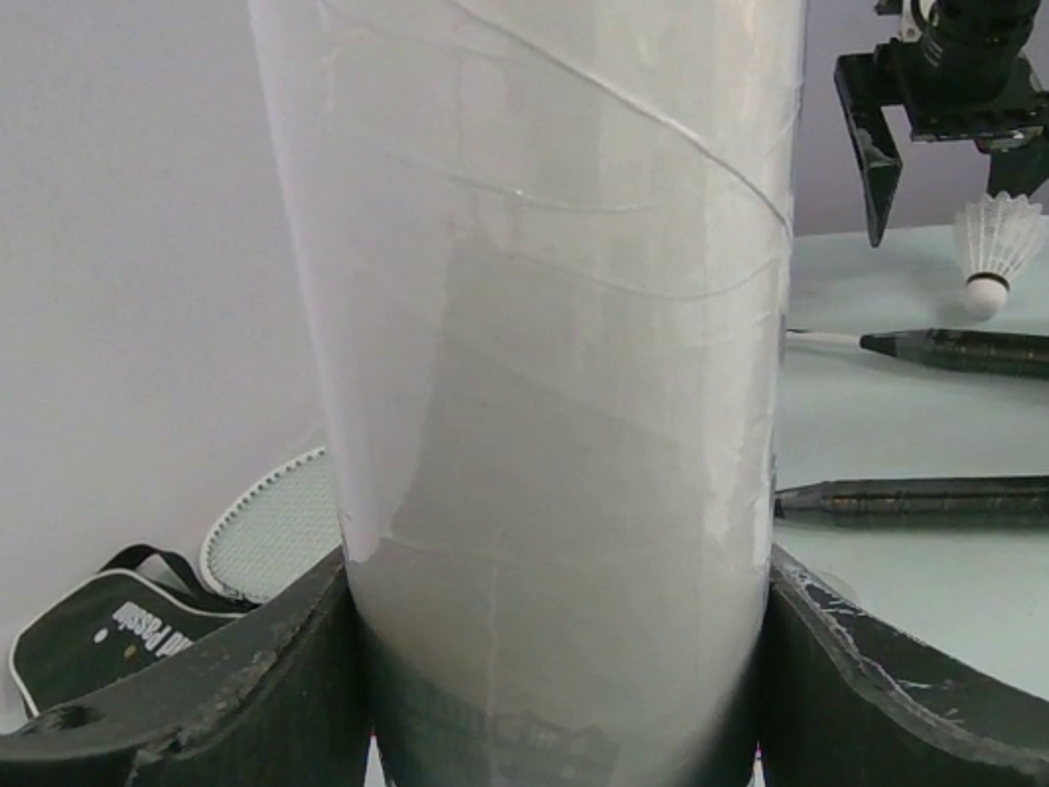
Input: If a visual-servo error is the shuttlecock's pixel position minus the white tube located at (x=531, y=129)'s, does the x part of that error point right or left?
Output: Right.
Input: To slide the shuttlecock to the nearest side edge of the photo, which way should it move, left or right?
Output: Right.
